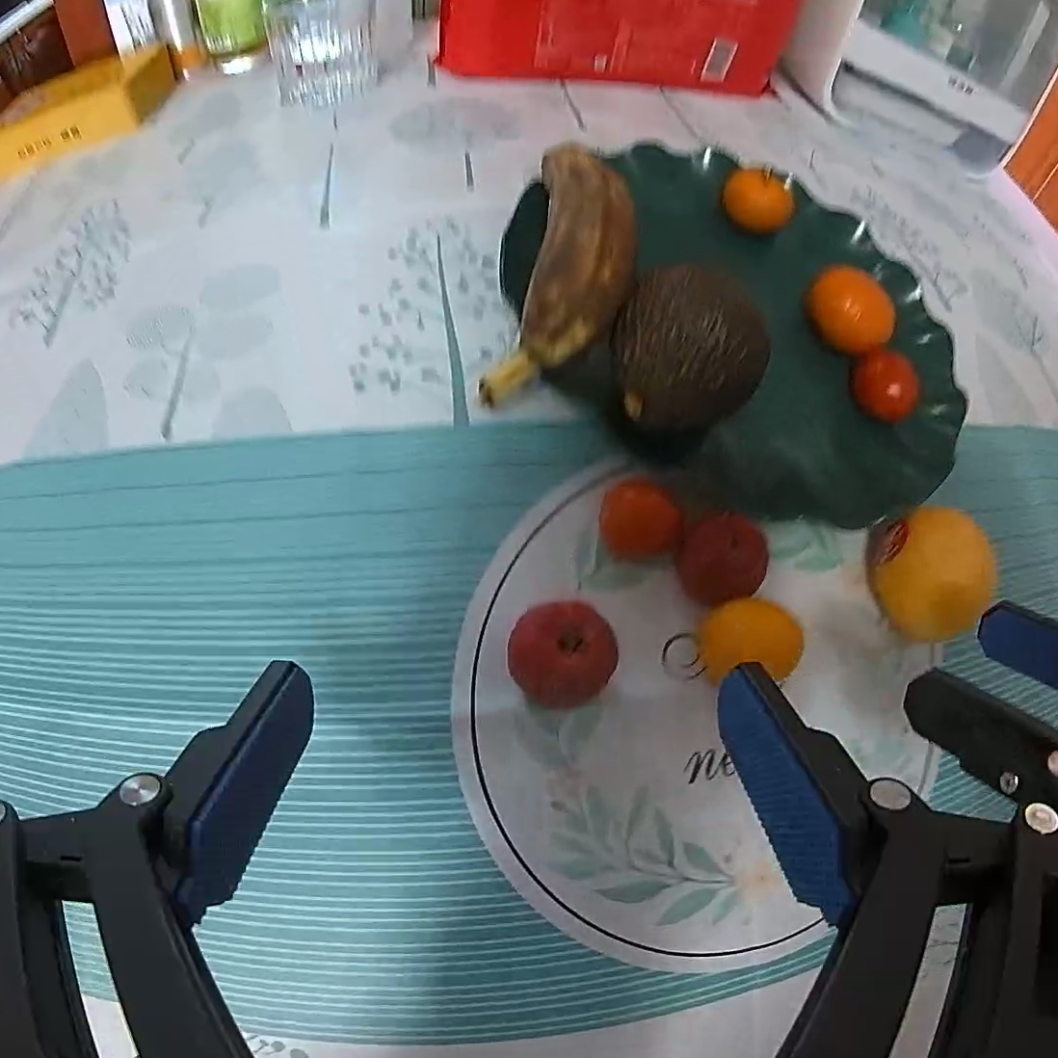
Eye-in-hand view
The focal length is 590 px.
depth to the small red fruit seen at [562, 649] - 0.17 m
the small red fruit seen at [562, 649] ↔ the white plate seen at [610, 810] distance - 0.06 m
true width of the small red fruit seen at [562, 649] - 0.03 m
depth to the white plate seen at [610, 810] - 0.18 m
